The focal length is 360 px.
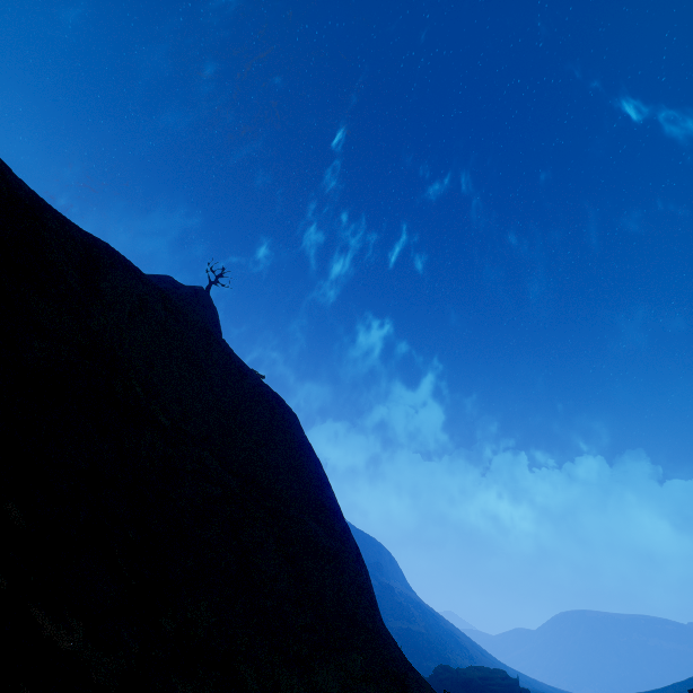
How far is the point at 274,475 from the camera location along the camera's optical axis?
54.2 feet

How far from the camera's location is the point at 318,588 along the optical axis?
483 inches

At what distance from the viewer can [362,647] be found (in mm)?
11403

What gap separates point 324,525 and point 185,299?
18050mm

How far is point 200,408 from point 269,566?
6917 mm

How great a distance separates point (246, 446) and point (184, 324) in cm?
621

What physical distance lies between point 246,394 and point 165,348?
6105 mm

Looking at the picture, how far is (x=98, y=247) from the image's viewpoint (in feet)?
34.3

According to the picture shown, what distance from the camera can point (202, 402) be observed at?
15.3m

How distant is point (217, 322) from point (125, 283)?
16.5 metres

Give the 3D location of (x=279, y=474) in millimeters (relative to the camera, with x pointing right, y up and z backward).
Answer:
(-3132, -5988, -16801)

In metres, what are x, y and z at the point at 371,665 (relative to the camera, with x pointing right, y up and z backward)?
(0.72, -9.03, -10.19)

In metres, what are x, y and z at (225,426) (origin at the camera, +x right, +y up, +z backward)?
(-5.61, -3.69, -16.64)

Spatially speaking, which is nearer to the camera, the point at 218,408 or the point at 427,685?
the point at 427,685

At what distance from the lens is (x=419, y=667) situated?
7695cm

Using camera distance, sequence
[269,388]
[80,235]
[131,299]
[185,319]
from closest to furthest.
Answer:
[80,235]
[131,299]
[185,319]
[269,388]

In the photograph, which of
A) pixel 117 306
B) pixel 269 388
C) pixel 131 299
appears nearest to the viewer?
pixel 117 306

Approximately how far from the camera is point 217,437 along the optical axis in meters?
15.8

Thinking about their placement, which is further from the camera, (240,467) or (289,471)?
(289,471)

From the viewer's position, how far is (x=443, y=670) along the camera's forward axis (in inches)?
2230

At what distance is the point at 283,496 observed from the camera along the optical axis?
52.1 ft

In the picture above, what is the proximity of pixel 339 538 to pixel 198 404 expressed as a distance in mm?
8426

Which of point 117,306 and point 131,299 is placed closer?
point 117,306
